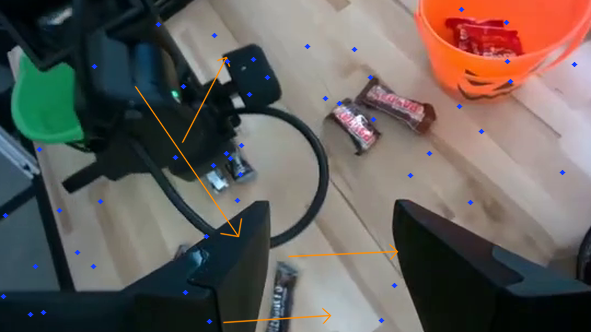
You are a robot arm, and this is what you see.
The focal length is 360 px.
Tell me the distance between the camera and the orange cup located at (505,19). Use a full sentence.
In this image, the depth of the orange cup located at (505,19) is roughly 16.2in.
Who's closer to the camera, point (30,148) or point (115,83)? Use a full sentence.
Of point (30,148) and point (115,83), the camera is closer to point (115,83).
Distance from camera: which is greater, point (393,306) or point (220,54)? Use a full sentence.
Out of point (393,306) and point (220,54), the one further from the camera is point (220,54).
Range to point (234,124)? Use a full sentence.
Point (234,124) sits 14.0in from the camera.
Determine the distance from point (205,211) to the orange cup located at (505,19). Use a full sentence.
As the crow flies, point (205,211) to the orange cup located at (505,19) is 17.3in.
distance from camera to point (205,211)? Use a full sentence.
From the look of it, point (205,211) is 18.4in from the camera.
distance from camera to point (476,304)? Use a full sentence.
In camera coordinates, point (476,304) has a depth of 2.6in.
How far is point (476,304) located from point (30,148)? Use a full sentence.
distance from point (476,304) to point (30,148) is roughly 27.9in
